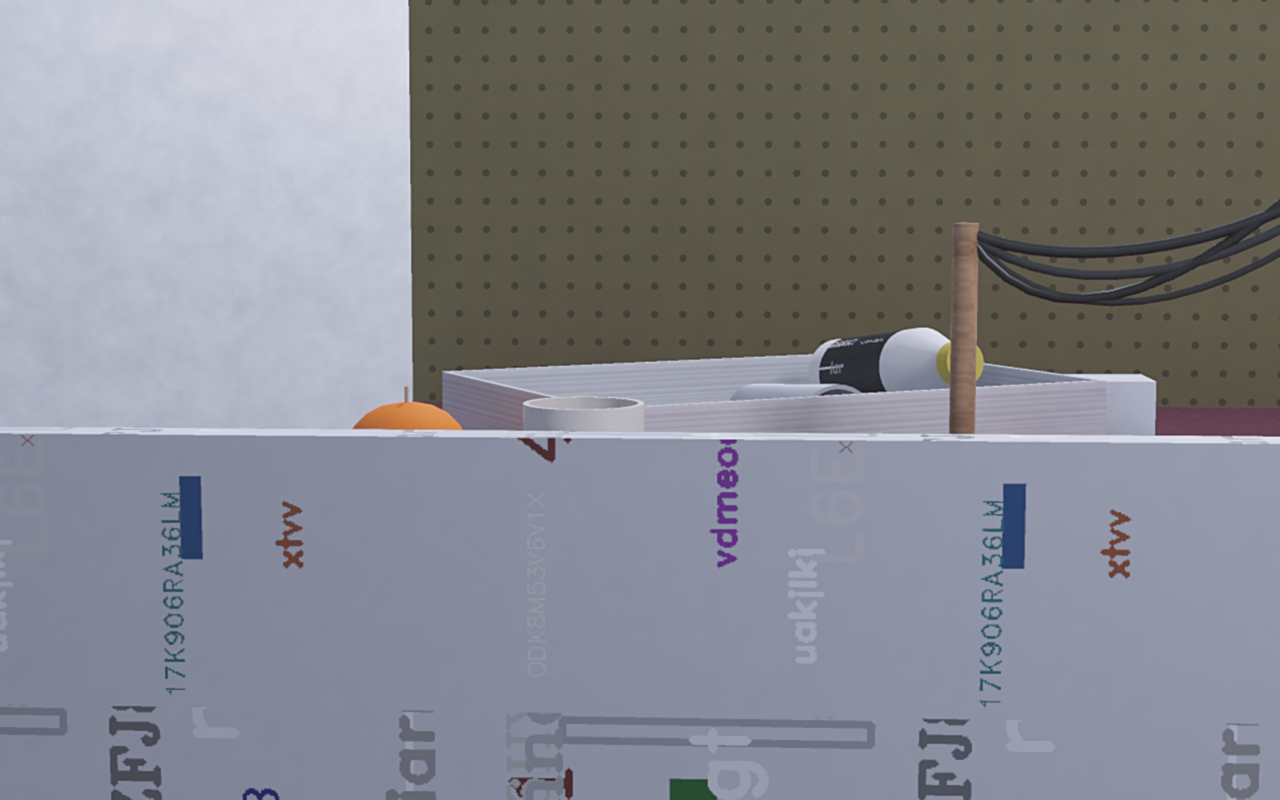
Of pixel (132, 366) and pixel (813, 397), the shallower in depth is pixel (813, 397).
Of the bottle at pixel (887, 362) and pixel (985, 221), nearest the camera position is the bottle at pixel (887, 362).
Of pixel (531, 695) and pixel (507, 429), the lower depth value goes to pixel (531, 695).
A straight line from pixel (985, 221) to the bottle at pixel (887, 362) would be 0.51 meters long.
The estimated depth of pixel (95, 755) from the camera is 0.83 meters.
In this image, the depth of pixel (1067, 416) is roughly 1.44 meters.
